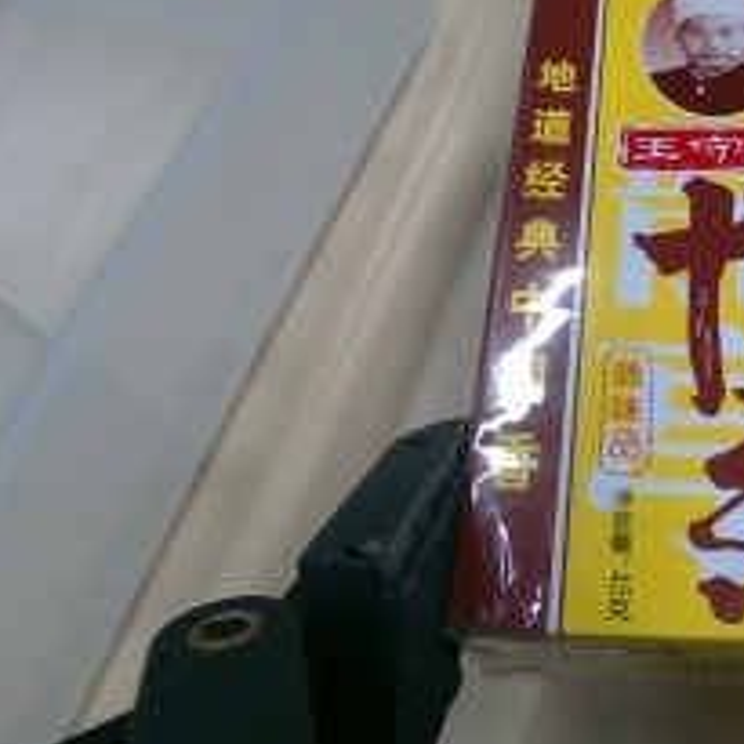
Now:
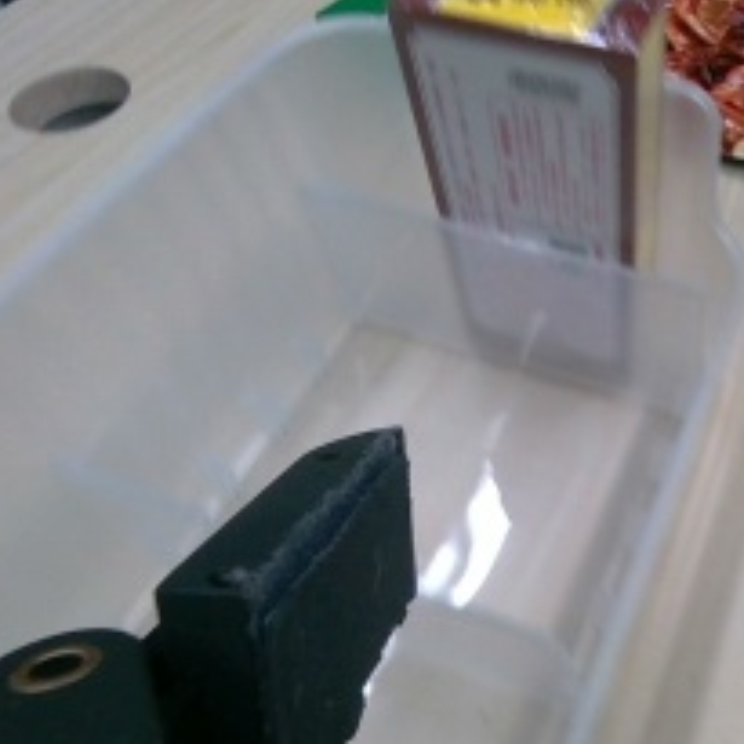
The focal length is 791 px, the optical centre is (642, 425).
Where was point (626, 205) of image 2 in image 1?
out of view
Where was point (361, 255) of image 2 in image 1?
out of view
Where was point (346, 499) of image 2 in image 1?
on the gripper
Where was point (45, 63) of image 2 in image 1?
out of view
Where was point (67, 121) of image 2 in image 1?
out of view
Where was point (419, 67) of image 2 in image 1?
out of view
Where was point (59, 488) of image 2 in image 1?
out of view
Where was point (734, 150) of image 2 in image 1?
out of view
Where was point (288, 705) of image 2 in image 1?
on the gripper
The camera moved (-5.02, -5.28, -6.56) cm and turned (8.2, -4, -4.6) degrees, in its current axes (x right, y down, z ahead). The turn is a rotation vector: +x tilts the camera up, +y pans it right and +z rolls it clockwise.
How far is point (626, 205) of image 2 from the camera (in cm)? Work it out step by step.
In image 1: out of view, so can't triangulate
Estimated depth ≈ 20.8 cm
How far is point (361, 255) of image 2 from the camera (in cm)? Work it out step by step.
In image 1: out of view, so can't triangulate
Estimated depth ≈ 25.0 cm
